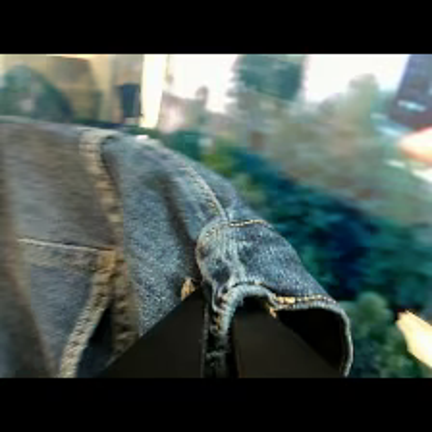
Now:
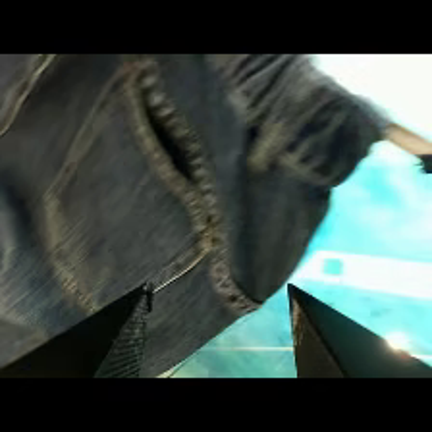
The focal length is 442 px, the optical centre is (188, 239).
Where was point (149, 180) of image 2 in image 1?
out of view
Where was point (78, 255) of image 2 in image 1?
out of view
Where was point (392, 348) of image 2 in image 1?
on the gripper
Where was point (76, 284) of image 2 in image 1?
out of view
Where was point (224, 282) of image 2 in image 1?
out of view
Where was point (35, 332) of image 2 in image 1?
out of view
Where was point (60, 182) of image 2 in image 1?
out of view
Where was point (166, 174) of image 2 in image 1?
out of view
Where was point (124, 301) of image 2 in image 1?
on the gripper
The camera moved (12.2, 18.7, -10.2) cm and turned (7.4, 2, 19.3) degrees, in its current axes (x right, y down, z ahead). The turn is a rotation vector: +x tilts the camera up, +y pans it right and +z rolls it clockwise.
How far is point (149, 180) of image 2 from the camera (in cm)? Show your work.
Match in image 1: out of view, so can't triangulate
Estimated depth: about 27.1 cm
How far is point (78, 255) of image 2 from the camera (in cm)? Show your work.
Match in image 1: out of view, so can't triangulate
Estimated depth: about 34.2 cm
